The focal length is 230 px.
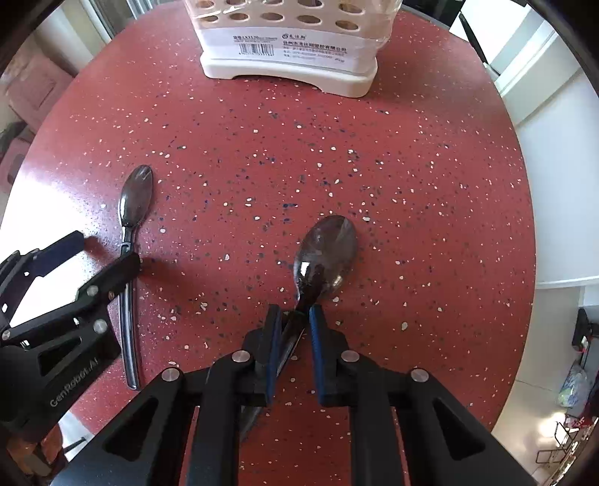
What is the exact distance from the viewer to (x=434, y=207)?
0.459 feet

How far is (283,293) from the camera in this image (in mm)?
131

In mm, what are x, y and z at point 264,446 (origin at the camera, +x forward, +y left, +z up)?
(115, 19, -130)

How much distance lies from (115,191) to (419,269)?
23.4 centimetres

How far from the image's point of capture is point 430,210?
5.49 inches

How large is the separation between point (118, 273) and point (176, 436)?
100 mm

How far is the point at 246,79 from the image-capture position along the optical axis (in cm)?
15.5

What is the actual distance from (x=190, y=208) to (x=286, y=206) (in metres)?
0.063

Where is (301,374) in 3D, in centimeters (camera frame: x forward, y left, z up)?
(12.4, -0.5, -7.0)

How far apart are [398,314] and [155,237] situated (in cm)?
16.4

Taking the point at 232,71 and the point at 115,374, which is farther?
the point at 232,71

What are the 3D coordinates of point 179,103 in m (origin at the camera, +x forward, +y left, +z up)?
(0.152, 0.100, 0.134)

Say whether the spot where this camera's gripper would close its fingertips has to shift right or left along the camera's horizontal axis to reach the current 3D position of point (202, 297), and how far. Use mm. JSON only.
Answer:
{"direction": "left", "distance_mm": 56}

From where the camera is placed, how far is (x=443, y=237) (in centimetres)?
13.7

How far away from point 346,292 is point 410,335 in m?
0.053

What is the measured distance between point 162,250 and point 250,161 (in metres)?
0.083

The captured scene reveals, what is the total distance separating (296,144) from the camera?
14.5 centimetres

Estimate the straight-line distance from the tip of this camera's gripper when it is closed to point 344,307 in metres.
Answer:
0.029

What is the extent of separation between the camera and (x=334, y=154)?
0.472 ft

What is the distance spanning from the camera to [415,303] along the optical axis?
5.14 inches

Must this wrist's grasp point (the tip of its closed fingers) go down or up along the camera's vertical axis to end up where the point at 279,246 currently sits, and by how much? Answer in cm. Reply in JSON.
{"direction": "up", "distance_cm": 4.2}

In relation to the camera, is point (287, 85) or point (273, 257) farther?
point (287, 85)

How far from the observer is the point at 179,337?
12.5 centimetres

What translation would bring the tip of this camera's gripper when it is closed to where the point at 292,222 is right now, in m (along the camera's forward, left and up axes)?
(0.007, 0.001, 0.056)

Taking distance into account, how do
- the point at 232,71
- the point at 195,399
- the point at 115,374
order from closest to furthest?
the point at 195,399
the point at 115,374
the point at 232,71

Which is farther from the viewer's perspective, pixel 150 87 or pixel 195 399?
pixel 150 87

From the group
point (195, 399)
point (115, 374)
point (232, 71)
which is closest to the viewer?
point (195, 399)
